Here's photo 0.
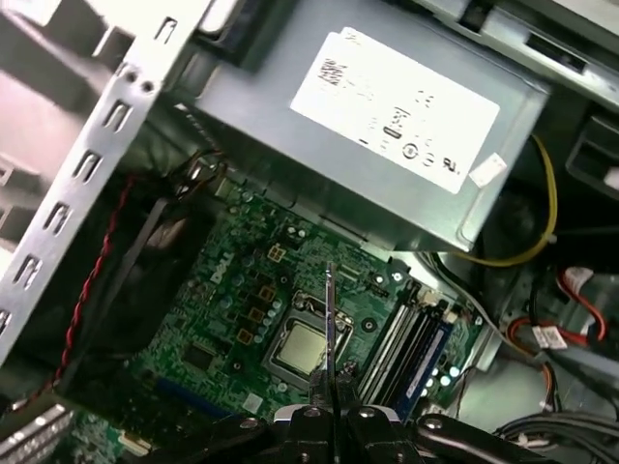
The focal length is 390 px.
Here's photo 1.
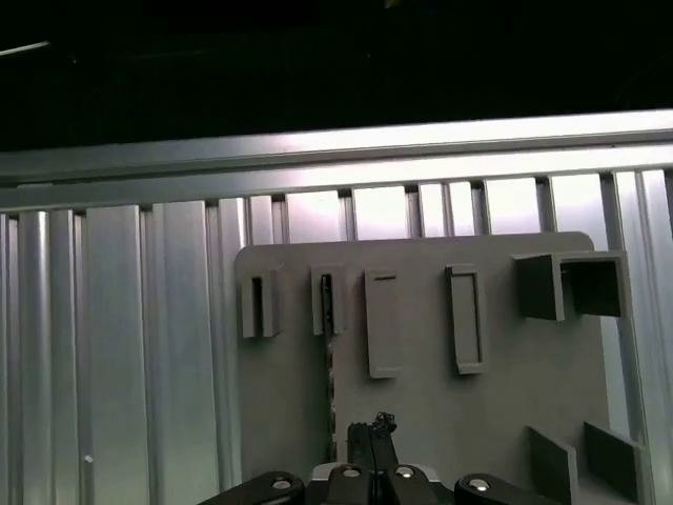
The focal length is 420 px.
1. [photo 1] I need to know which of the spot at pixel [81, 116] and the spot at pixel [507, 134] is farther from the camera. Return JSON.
{"answer": "spot at pixel [81, 116]"}
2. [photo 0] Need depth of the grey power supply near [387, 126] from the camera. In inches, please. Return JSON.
{"answer_in": 6.3}
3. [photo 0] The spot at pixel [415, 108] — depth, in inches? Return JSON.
{"answer_in": 6.3}
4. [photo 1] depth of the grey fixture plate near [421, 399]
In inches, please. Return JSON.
{"answer_in": 9.2}
